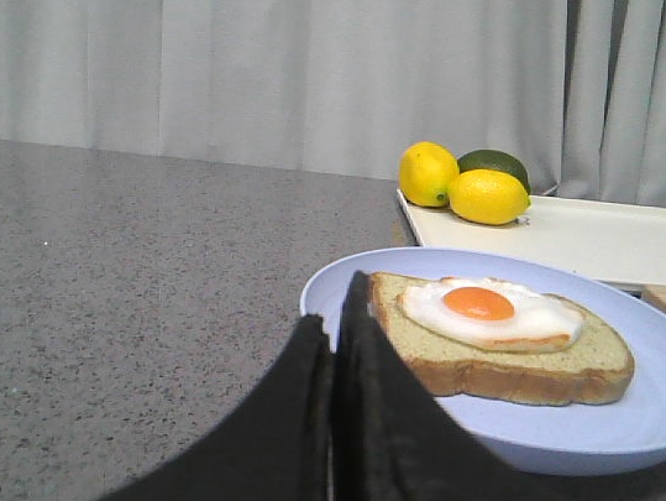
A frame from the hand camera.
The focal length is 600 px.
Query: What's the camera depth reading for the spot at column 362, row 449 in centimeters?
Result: 8.3
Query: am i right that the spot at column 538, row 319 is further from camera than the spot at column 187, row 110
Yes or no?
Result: No
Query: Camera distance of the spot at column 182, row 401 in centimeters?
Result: 29.6
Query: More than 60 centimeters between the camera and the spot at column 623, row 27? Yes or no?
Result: Yes
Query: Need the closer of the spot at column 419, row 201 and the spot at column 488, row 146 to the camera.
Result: spot at column 419, row 201
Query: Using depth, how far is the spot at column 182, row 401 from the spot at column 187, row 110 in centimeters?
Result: 53.2
